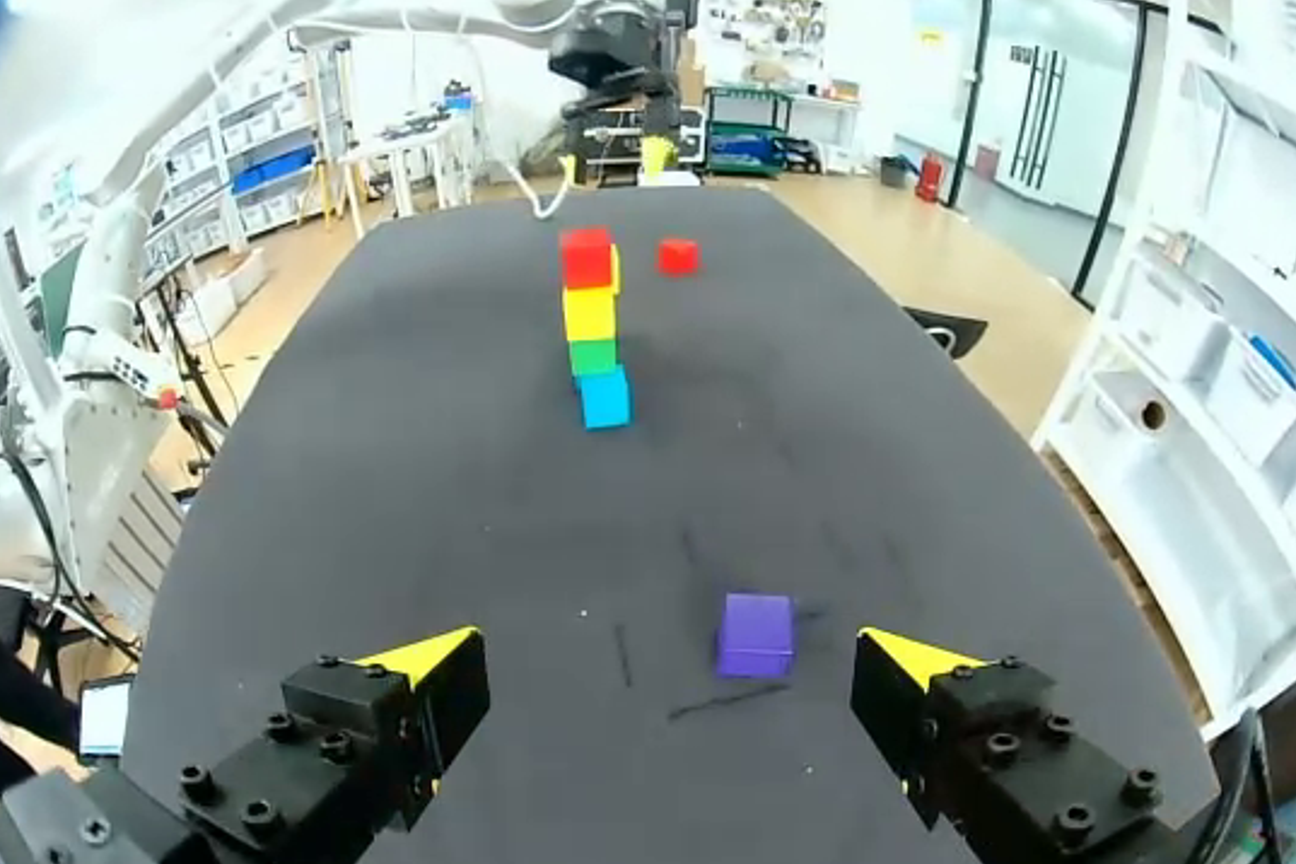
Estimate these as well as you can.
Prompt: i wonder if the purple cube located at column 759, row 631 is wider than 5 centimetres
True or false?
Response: false

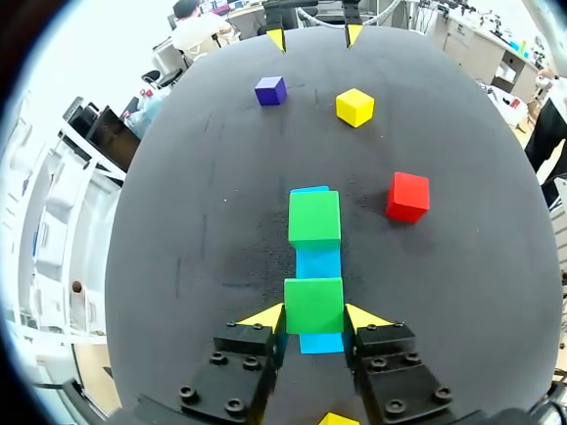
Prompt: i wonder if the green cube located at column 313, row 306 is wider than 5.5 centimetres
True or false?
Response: false

